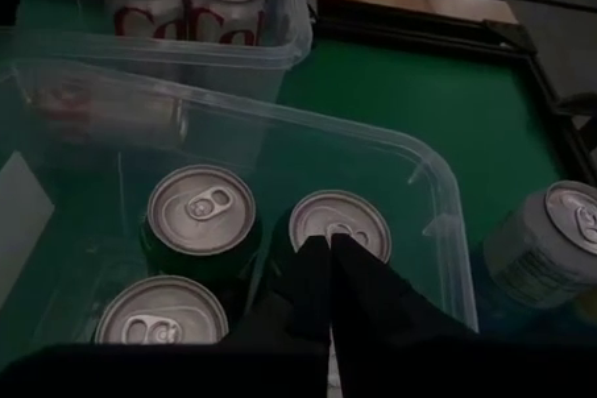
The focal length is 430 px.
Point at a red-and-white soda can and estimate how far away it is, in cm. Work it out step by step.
Position in the image: (145, 4)
Edge pixels: (106, 0), (182, 0)
Apparent size = 182 - 106 = 76 px
True size ≈ 5.7 cm
Distance = focal length × true size / apparent size = 430 × 5.7 / 76 = 32.2 cm
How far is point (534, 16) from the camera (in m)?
2.49
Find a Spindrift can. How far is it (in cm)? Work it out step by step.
Position in the image: (560, 244)
Edge pixels: (517, 209), (570, 299)
Apparent size = √((570 - 517)² + (299 - 209)²) = 104 px
True size ≈ 6.4 cm
Distance = focal length × true size / apparent size = 430 × 6.4 / 104 = 26.5 cm
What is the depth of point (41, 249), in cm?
28.9
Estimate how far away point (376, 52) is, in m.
0.55
